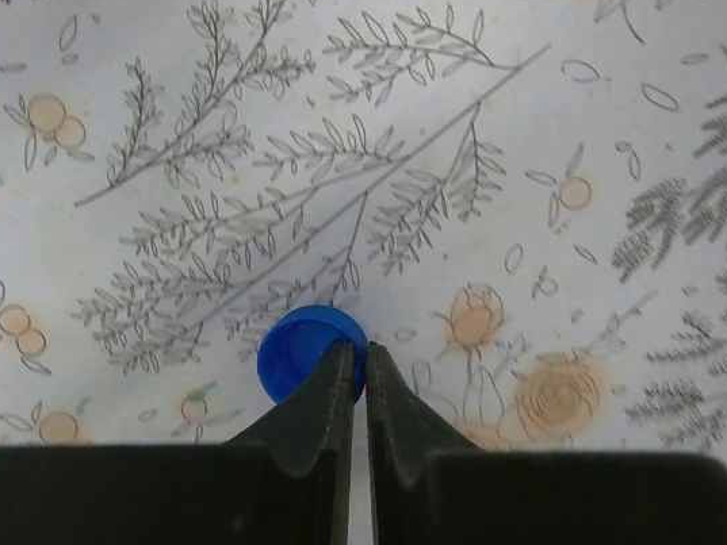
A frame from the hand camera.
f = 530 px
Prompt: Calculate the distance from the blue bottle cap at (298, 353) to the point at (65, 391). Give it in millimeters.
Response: 74 millimeters.

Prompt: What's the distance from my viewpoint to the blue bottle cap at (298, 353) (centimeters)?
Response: 15.6 centimeters.

